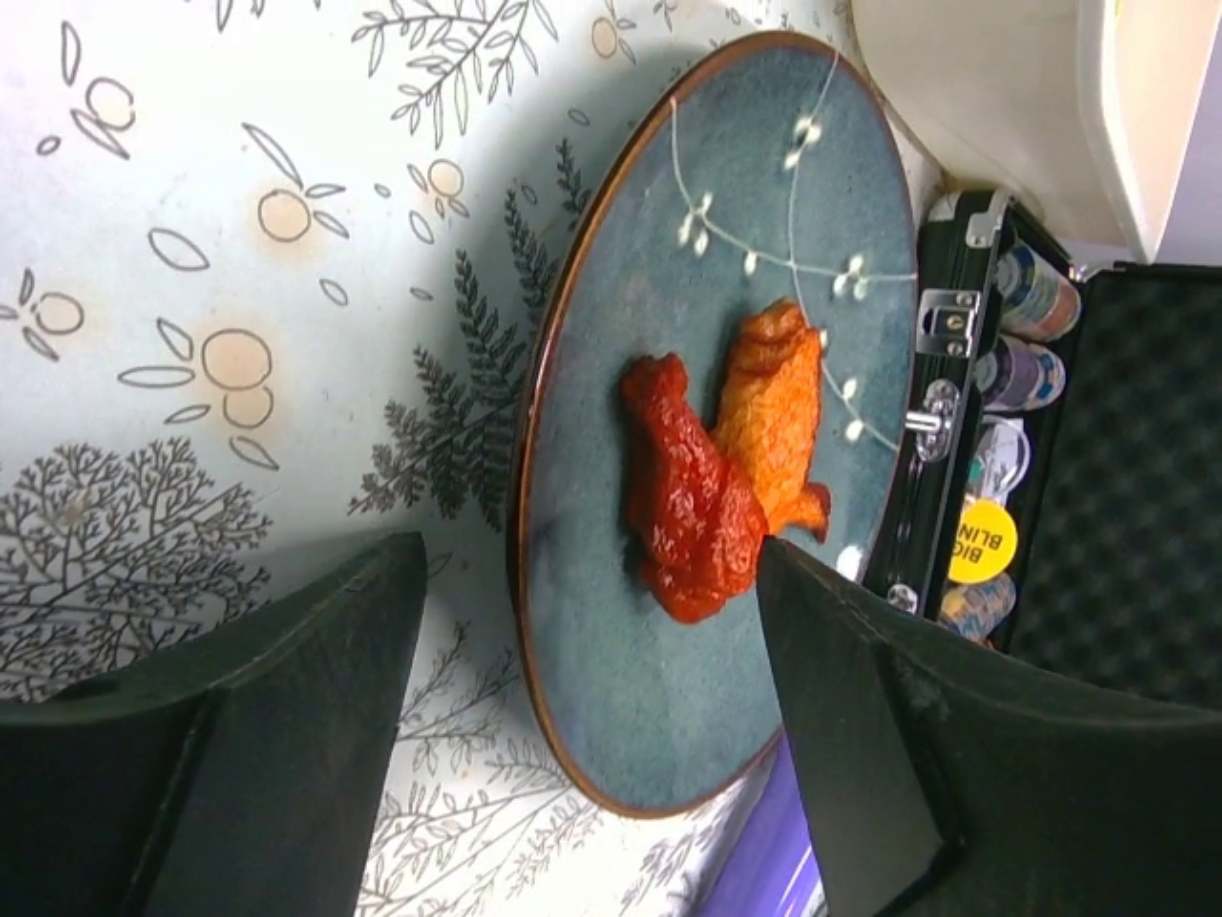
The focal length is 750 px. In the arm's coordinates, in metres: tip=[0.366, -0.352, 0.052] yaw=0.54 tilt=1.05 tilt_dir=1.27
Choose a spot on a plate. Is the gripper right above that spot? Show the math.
Plate: pixel (757, 190)
Where the gripper would land: (541, 541)
Gap right in the picture ~ 0.086 m
Gap up in the picture ~ 0.075 m
Picture right, in the arm's axes = (cos(yaw), sin(yaw)) = (cos(0.54), sin(0.54)) = (0.858, 0.514)
Picture up, in the arm's axes = (-sin(yaw), cos(yaw)) = (-0.514, 0.858)
Move = gap right * picture right + gap up * picture up = 0.086 * (0.858, 0.514) + 0.075 * (-0.514, 0.858) = (0.035, 0.109) m
Goal = tip + move = (0.366, -0.352) + (0.035, 0.109) = (0.401, -0.243) m
Distance to move = sqrt(0.035**2 + 0.109**2) = 0.114 m
Lined up (within 0.02 m)? 0.114 >= 0.02, so no
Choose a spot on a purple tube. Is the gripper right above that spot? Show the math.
Purple tube: pixel (770, 877)
Where the gripper would land: (541, 541)
Gap right in the picture ~ 0.122 m
Gap up in the picture ~ -0.176 m
Picture right, in the arm's axes = (cos(yaw), sin(yaw)) = (cos(0.54), sin(0.54)) = (0.858, 0.514)
Picture up, in the arm's axes = (-sin(yaw), cos(yaw)) = (-0.514, 0.858)
Move = gap right * picture right + gap up * picture up = 0.122 * (0.858, 0.514) + (-0.176) * (-0.514, 0.858) = (0.195, -0.088) m
Goal = tip + move = (0.366, -0.352) + (0.195, -0.088) = (0.561, -0.440) m
Distance to move = sqrt(0.195**2 + (-0.088)**2) = 0.214 m
Lined up (within 0.02 m)? 0.214 >= 0.02, so no
